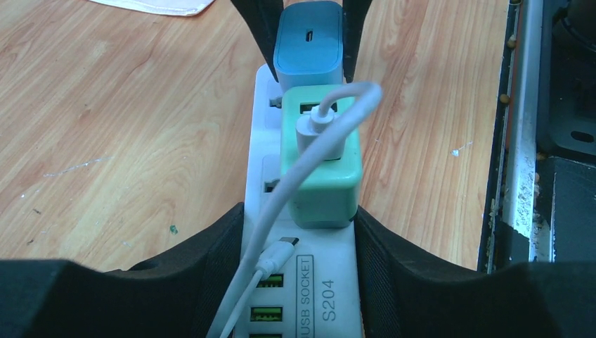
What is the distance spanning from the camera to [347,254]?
0.394ft

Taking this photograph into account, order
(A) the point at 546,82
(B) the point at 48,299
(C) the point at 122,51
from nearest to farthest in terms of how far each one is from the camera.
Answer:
(B) the point at 48,299 < (A) the point at 546,82 < (C) the point at 122,51

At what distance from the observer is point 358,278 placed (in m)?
0.128

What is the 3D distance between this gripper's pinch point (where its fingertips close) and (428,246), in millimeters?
66

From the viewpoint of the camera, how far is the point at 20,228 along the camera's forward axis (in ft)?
0.570

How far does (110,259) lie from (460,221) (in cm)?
18.6

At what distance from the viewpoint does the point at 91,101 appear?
215mm

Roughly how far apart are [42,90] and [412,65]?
0.888 ft

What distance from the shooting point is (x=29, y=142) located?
0.202 meters

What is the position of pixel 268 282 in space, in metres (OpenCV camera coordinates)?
(-0.013, 0.042, 0.116)

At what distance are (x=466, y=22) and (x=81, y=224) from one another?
0.290 metres

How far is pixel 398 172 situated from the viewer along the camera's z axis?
172 mm

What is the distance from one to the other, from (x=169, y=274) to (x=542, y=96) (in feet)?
0.740

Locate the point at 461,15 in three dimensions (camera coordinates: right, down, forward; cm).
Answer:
(11.9, -11.8, 22.7)

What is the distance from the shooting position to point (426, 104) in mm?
192

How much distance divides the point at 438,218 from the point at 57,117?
256mm

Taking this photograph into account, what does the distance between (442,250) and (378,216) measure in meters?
0.035

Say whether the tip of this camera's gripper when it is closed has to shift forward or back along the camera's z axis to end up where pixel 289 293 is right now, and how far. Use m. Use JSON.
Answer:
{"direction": "back", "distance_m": 0.035}

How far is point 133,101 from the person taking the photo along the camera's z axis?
0.695ft

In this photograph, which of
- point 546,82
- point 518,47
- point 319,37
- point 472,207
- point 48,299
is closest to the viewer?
point 48,299

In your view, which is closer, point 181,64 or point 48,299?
point 48,299

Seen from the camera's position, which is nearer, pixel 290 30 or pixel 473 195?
pixel 290 30

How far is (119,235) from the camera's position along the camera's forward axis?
167mm

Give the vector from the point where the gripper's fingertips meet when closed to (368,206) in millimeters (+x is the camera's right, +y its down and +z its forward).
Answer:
(36, 0, 14)

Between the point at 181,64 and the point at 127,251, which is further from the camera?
the point at 181,64

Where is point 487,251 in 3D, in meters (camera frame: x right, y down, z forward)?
(0.094, 0.040, 0.153)

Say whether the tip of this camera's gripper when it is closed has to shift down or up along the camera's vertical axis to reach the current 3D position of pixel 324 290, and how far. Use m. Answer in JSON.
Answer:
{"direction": "down", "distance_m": 0.026}
